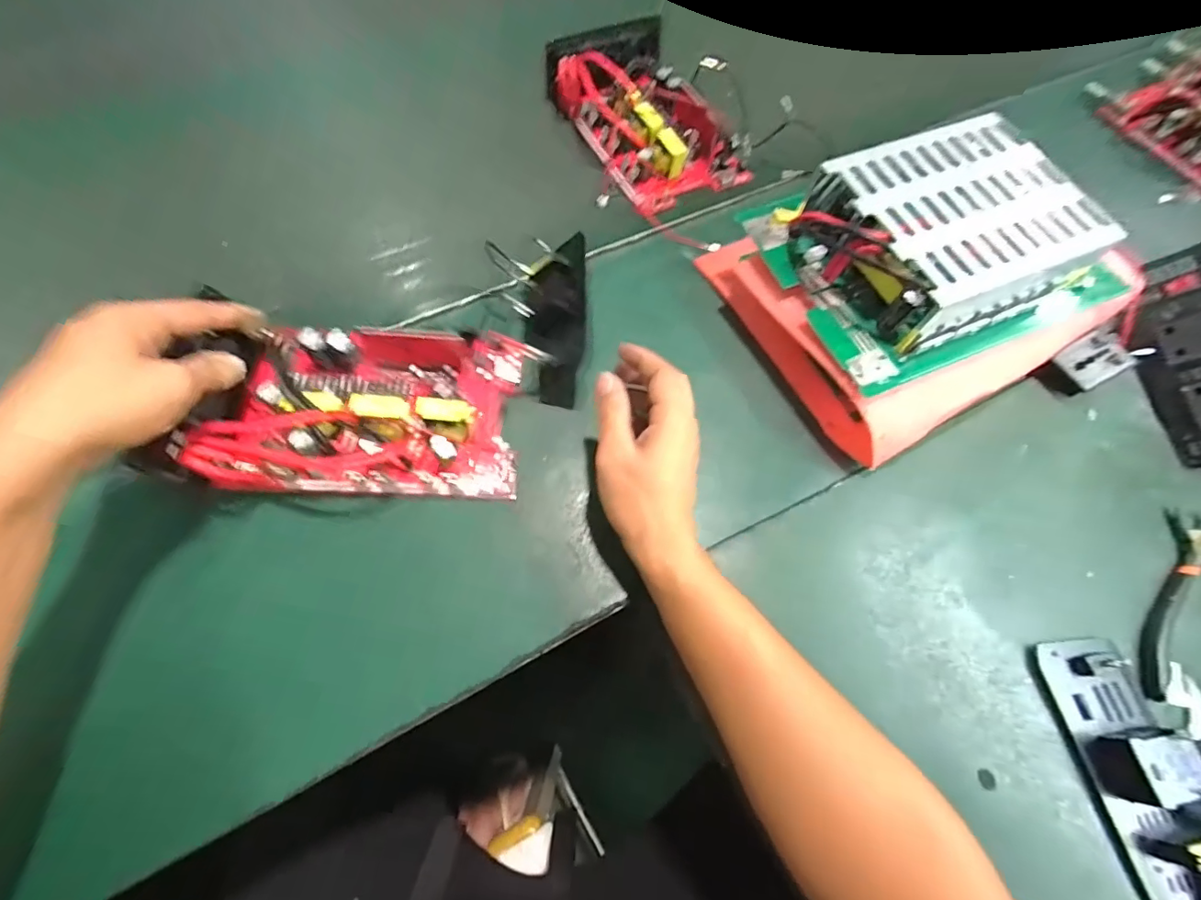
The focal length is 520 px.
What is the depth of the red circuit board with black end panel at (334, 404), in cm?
36.7
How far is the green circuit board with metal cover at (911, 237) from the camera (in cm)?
38.5
